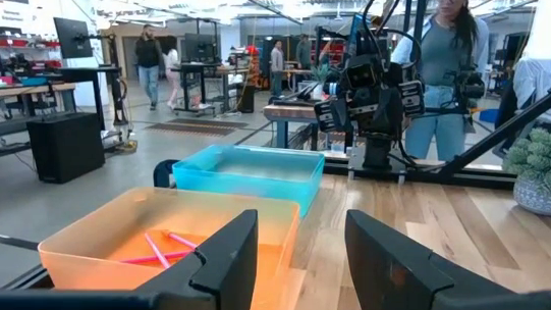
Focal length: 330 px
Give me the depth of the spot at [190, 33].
Roughly 518 cm from the viewpoint.
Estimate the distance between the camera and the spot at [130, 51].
530 cm.
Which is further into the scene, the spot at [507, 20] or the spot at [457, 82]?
The spot at [507, 20] is the more distant one.
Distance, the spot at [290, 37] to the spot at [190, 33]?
Roughly 157 cm in a straight line.
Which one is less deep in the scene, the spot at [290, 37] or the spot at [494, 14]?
Going with the spot at [494, 14].
